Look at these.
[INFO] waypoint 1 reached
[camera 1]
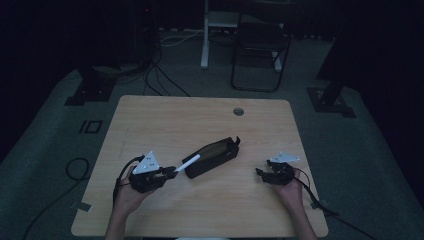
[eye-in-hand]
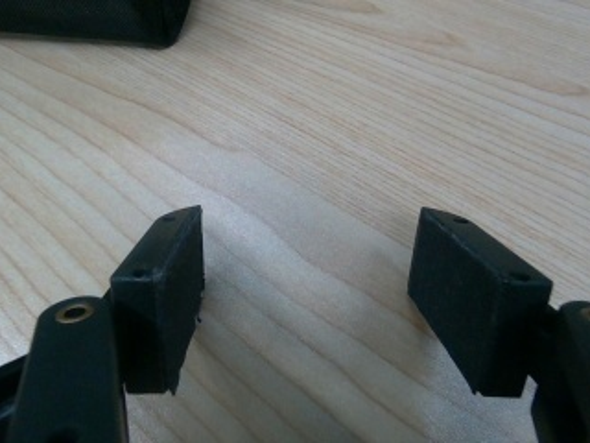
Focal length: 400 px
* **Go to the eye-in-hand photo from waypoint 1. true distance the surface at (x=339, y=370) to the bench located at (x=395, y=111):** 4 in
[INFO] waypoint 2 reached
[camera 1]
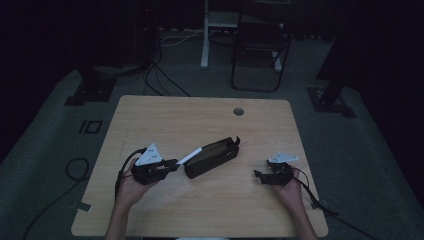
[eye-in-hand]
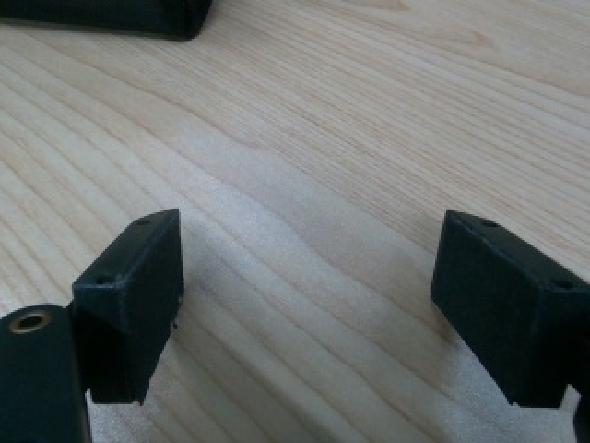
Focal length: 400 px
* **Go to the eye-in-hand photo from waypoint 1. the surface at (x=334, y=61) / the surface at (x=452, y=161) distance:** 2 in
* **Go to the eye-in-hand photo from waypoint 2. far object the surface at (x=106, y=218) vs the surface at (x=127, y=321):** the surface at (x=106, y=218)
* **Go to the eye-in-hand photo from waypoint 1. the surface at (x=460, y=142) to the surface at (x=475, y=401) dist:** 3 in
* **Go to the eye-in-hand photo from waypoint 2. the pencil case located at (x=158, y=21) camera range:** 6 in
